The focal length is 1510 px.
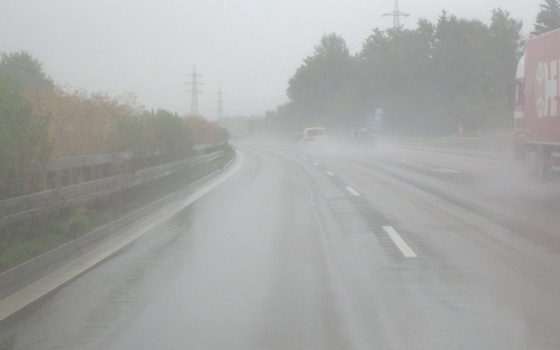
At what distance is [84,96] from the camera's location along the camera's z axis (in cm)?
2771

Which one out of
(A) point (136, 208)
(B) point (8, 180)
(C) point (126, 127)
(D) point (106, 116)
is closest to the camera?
(B) point (8, 180)

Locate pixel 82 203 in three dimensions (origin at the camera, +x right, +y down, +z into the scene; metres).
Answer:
(-2.89, 0.41, 22.15)

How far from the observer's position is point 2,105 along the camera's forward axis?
18.0 meters

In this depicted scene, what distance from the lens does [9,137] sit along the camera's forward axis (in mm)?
16915

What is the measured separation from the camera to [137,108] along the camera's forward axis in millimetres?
37264

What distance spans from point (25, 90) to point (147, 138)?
16728mm

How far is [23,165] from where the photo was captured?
677 inches

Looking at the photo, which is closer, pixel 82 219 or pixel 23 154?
pixel 23 154

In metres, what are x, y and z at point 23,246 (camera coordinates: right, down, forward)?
(-2.84, 0.78, 16.80)

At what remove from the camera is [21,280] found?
48.9 ft

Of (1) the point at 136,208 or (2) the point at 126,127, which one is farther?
(2) the point at 126,127

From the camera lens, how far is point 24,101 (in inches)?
719

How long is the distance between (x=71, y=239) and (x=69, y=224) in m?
1.04

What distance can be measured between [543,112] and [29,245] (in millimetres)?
14374

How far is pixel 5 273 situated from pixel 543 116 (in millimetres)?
15941

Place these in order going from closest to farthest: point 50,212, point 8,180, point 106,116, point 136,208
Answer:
point 8,180
point 50,212
point 136,208
point 106,116

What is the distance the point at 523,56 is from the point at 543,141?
167 cm

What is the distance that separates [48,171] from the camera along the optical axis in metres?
20.1

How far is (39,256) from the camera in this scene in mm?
16939

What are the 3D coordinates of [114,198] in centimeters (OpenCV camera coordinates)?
(-244, 34, 2236)

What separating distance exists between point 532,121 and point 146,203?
753 centimetres

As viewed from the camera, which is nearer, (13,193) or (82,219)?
(13,193)
